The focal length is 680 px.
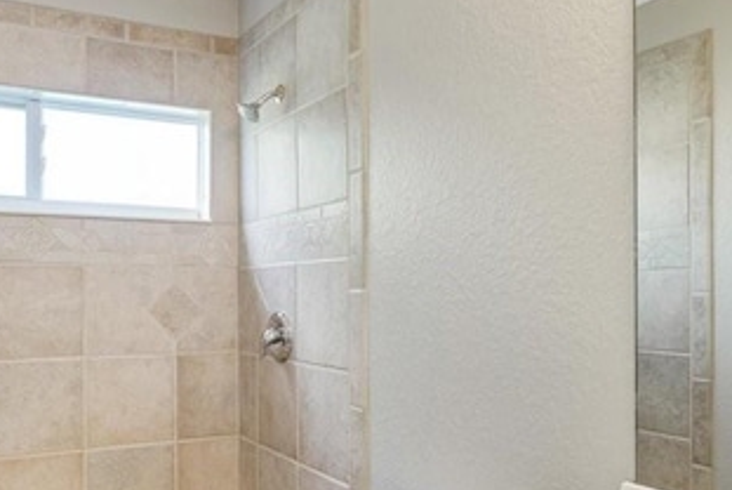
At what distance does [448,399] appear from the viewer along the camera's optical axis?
154 centimetres

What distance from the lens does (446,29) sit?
1.58 m

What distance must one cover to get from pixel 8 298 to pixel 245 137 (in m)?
1.01

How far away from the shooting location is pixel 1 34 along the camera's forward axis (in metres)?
2.22

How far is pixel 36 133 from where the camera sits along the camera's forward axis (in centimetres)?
234

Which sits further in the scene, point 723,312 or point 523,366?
point 523,366

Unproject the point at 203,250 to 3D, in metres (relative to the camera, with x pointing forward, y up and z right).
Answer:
(2.52, -0.03, -0.62)

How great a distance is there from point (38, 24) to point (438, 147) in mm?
1552

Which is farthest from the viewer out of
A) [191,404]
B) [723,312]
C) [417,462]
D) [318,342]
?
[191,404]

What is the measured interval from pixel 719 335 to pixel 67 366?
1964mm

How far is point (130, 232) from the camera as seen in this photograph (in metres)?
2.39

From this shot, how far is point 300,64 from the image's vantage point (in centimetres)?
218

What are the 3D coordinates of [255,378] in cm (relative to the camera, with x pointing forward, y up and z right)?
(244, -49, -41)

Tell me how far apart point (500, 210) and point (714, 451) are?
581mm

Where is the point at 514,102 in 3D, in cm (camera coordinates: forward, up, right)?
(140, 28, 29)

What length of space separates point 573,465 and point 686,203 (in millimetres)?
497

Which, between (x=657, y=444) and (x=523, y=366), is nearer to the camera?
(x=657, y=444)

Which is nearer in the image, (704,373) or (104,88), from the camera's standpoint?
(704,373)

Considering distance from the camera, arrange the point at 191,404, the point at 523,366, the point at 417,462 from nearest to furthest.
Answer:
the point at 523,366, the point at 417,462, the point at 191,404

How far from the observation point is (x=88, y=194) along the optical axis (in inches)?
95.6

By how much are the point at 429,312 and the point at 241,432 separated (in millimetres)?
1235

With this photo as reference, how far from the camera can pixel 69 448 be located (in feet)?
7.30

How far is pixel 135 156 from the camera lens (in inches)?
99.5
